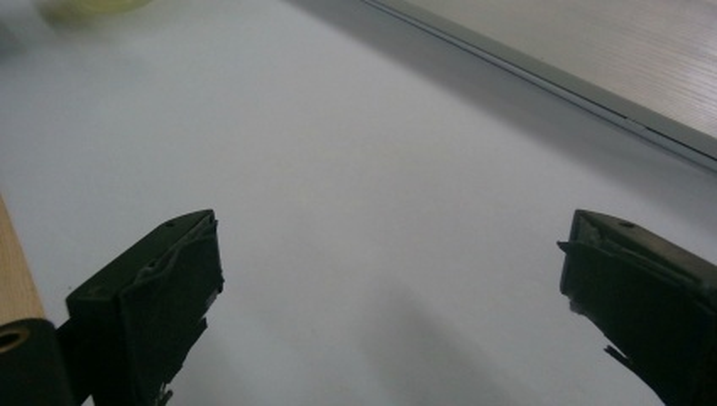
From where this photo was taken, how far away is the surface at (107,39)?
Options: 59.6 cm | 130.6 cm | 27.2 cm
Answer: 27.2 cm
From where this photo was taken, how far away is the surface at (323,340)?
Options: 8.7 cm | 23.4 cm | 14.3 cm
Answer: 14.3 cm
From where this photo was taken, how far away is the surface at (169,68)?
Options: 97.5 cm | 49.2 cm | 24.9 cm | 192.9 cm
Answer: 24.9 cm
From where this photo was taken, how far away is the surface at (614,283)?
Options: 7.4 cm | 14.5 cm
Answer: 7.4 cm
From where this photo was taken, how far away is the surface at (92,31)?
Options: 62.3 cm | 41.8 cm | 18.8 cm | 28.0 cm
Answer: 28.0 cm
From where this photo was taken, how far away is the surface at (114,105)?
Options: 14.5 cm | 22.8 cm | 56.6 cm | 35.9 cm
Answer: 22.8 cm
